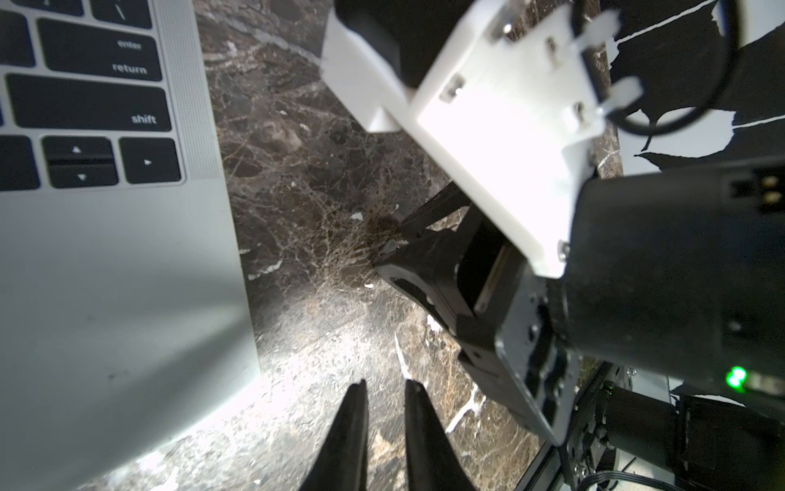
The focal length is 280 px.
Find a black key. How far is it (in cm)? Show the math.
Position in the image: (89, 102)
Opposite edges: (88, 129), (89, 81)
Size in the image = √((89 − 88)² + (129 − 81)²) = 48 px
Real size ≈ 1.6 cm
Depth = focal length × real size / size in the image = 280 × 1.6 / 48 = 9.3 cm
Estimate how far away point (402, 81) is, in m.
0.065
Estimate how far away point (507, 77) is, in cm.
6.0
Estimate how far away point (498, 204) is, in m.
0.067
